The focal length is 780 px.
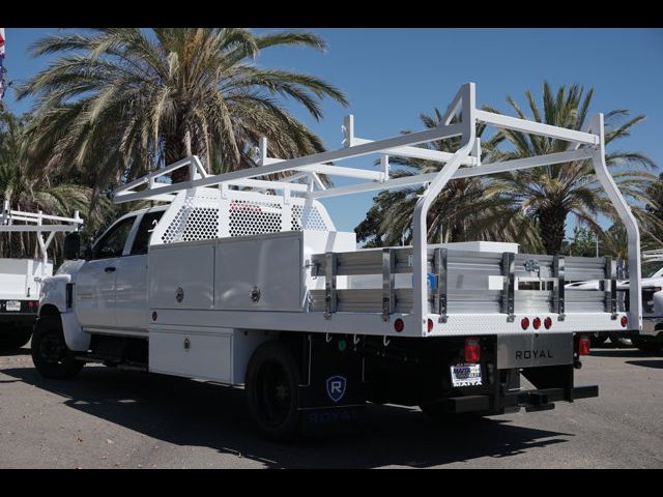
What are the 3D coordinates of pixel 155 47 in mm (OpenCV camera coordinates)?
(-3413, -3916, 15234)

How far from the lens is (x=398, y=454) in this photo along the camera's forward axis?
6.54m

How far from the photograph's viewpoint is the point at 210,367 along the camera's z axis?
7.46 m

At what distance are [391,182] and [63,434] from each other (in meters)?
4.18

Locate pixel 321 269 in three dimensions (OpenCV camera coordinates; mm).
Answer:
(-80, 173, 6375)

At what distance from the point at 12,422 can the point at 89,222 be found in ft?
35.5

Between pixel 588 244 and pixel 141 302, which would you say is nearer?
pixel 141 302

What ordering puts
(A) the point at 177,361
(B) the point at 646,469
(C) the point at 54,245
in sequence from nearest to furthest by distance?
1. (B) the point at 646,469
2. (A) the point at 177,361
3. (C) the point at 54,245

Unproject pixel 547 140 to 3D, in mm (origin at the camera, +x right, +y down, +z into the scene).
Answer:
(5326, -2670, 19328)

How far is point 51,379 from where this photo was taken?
10.8 meters

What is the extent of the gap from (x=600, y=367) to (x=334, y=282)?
8994 mm

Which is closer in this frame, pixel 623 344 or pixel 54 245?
pixel 623 344

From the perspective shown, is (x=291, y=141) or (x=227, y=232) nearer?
(x=227, y=232)

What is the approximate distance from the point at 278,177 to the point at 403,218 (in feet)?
25.1

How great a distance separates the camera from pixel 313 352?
6.54m

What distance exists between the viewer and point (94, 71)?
15.5 meters

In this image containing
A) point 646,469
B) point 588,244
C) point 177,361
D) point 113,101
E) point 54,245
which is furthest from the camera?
point 588,244

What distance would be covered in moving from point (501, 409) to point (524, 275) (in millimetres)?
1079

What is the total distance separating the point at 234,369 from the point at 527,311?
8.78ft

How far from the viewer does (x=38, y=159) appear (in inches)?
634

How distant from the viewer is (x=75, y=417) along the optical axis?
8039 mm

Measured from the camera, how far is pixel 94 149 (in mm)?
15766

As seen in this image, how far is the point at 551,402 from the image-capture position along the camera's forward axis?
669 centimetres
